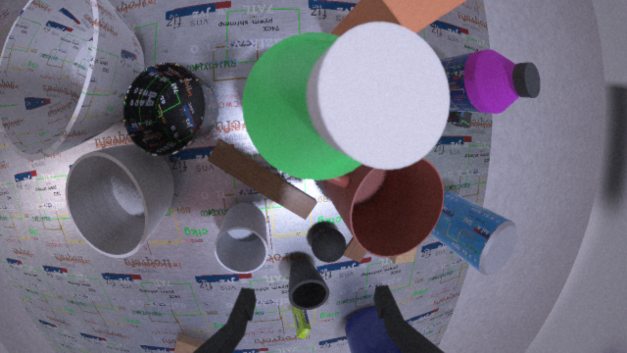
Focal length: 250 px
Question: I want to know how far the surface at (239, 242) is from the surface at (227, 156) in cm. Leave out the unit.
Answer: 10

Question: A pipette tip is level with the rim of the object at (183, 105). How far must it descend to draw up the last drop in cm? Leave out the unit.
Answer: 7

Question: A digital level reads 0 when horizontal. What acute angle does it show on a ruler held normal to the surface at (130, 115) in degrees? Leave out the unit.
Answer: 2

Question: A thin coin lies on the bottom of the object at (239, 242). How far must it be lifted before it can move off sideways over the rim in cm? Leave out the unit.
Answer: 6

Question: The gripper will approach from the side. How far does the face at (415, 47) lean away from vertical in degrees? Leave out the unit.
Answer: 90

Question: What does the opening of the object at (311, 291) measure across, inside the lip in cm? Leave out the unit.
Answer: 4

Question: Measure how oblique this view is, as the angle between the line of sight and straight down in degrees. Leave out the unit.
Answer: 18

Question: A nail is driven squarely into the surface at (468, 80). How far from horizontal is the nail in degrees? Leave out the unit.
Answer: 0

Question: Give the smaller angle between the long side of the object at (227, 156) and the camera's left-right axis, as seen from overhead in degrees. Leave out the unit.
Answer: 35

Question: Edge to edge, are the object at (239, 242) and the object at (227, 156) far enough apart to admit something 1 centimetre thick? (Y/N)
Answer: Y

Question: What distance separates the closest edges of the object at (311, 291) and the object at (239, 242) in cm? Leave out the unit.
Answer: 5

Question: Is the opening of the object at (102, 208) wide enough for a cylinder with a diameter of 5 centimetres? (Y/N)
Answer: Y

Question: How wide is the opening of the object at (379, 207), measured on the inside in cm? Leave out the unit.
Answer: 8

